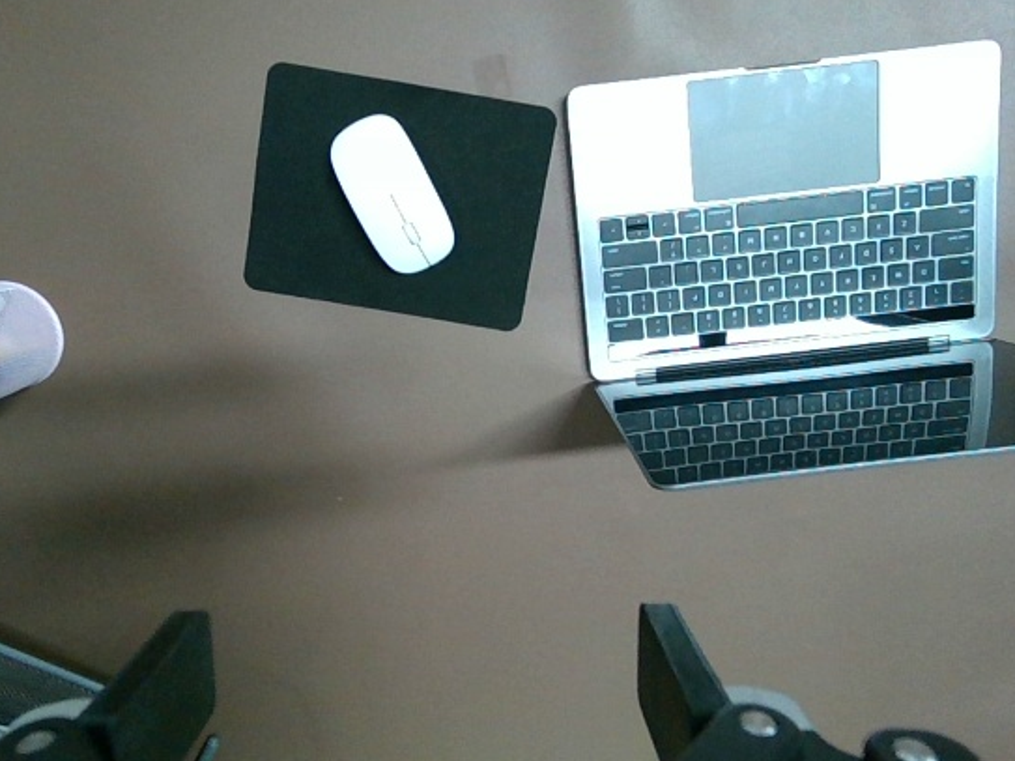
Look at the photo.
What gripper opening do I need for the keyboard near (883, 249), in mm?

91 mm

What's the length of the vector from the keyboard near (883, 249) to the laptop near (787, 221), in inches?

2.9 in

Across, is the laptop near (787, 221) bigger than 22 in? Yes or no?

no

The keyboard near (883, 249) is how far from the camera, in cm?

52.2 cm

